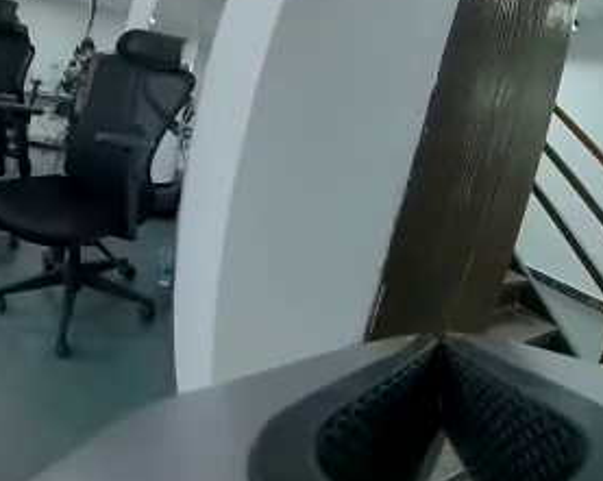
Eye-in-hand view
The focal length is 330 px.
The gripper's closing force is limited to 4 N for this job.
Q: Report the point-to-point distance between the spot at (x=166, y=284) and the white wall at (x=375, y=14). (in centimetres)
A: Straight line: 180 cm.
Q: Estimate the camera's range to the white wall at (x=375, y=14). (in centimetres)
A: It's roughly 15 cm from the lens.
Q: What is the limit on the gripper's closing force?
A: 4 N
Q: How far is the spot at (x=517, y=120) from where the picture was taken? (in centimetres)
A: 20 cm, roughly.
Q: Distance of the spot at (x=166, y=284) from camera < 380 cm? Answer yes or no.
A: Yes
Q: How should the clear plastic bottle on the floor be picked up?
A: Grip it gently around its sides so it isn't crushed
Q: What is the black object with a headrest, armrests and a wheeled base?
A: It is an office chair.
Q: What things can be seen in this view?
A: Office chairs, pale walls, a brown panel, stairs with railings, a clear bottle, gripper fingers
